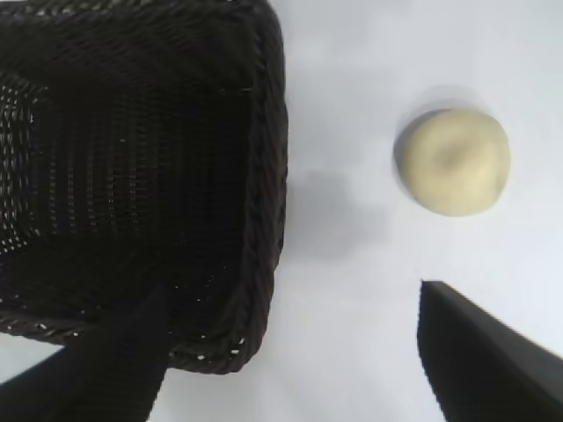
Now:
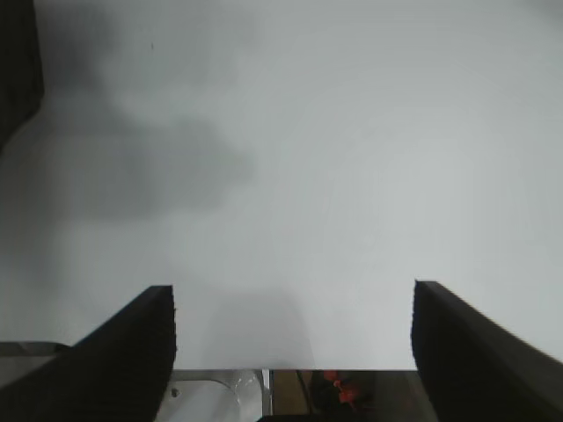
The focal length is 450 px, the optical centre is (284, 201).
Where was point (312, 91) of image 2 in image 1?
out of view
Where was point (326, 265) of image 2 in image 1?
out of view
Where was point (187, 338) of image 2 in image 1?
out of view
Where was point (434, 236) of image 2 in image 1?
out of view
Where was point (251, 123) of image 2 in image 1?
[499, 288]
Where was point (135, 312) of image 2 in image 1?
on the gripper
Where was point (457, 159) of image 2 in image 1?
out of view
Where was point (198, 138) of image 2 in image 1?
hidden
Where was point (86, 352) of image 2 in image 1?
on the gripper
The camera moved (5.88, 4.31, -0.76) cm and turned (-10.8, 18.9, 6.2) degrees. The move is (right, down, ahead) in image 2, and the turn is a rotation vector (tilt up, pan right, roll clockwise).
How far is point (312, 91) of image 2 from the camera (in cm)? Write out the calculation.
Same point in image 1: out of view, so can't triangulate
Estimated depth ≈ 31.7 cm
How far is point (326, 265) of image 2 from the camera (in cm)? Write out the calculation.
Same point in image 1: out of view, so can't triangulate
Estimated depth ≈ 33.6 cm
